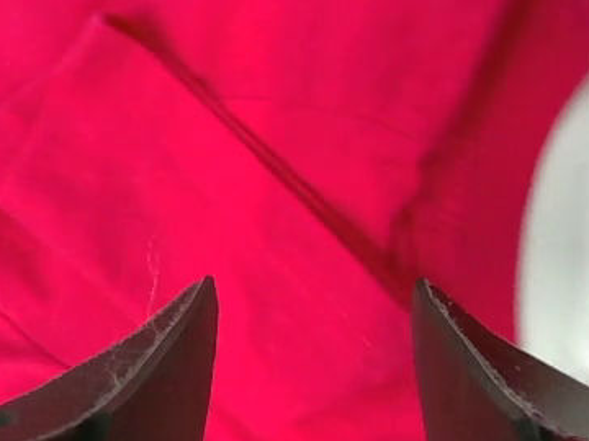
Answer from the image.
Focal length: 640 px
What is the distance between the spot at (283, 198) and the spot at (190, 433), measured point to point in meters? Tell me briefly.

About 0.108 m, straight-line.

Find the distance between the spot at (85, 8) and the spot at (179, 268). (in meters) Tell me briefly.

I get 0.107 m.

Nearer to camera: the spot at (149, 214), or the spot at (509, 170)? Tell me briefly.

Closer: the spot at (509, 170)

